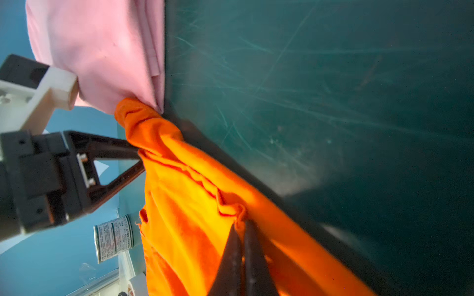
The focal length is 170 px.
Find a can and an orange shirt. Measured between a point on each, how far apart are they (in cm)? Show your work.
Can: at (112, 232), depth ≈ 36.8 cm
Orange shirt: at (198, 197), depth ≈ 12.1 cm
Offset in the image plane ≈ 29.1 cm
Depth offset = 36.8 - 12.1 = 24.7 cm
Straight-line distance = sqrt(offset in the image plane^2 + depth offset^2) = sqrt(29.1^2 + 24.7^2) = 38.2 cm
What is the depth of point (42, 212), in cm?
11.4
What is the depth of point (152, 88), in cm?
15.4
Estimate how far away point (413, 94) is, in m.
0.046
